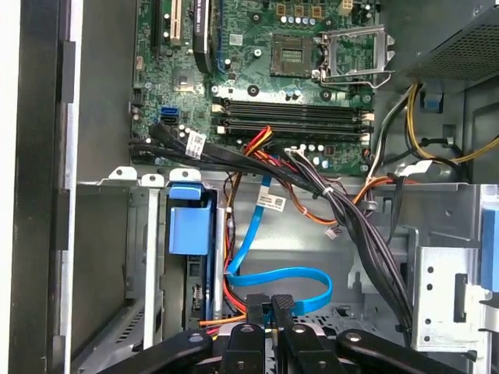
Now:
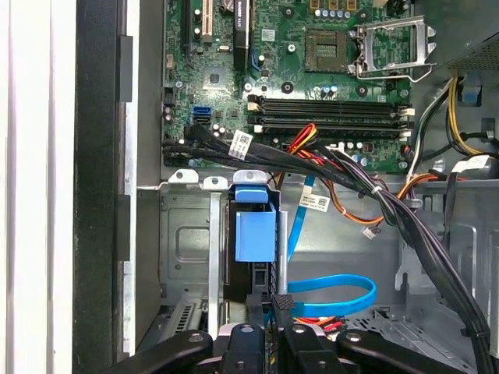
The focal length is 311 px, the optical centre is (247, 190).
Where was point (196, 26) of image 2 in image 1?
[165, 30]
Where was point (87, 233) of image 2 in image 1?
[26, 223]
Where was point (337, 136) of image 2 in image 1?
[300, 139]
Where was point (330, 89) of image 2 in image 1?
[294, 93]
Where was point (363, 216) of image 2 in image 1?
[325, 216]
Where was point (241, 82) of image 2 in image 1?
[208, 84]
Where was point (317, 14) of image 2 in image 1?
[283, 20]
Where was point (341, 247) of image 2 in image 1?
[304, 246]
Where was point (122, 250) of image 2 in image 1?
[61, 240]
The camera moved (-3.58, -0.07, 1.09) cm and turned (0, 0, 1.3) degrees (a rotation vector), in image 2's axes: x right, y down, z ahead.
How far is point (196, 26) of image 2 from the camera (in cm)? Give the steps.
In image 1: (165, 30)
Lens distortion: small
Corrected for the turn = (165, 30) rotated by (0, 0, -1.3) degrees = (161, 32)
Disparity in x = 161 - 196 = -35 px
Pixels from centre = 161 - 247 = -86 px
Depth = (focal length · move right - pixels from centre · move ahead) / disparity = (311 · (-3.58) - (-86) · 1.09) / (-35) = (-1113.38 - (-93.74)) / (-35) = -1019.64 / (-35) = 29.1 cm
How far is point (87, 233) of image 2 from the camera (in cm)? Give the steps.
In image 1: (26, 223)
Lens distortion: small
Corrected for the turn = (26, 223) rotated by (0, 0, -1.3) degrees = (27, 228)
Disparity in x = 27 - 87 = -60 px
Pixels from centre = 27 - 247 = -220 px
Depth = (focal length · move right - pixels from centre · move ahead) / disparity = (311 · (-3.58) - (-220) · 1.09) / (-60) = (-1113.38 - (-239.8)) / (-60) = -873.58 / (-60) = 14.6 cm
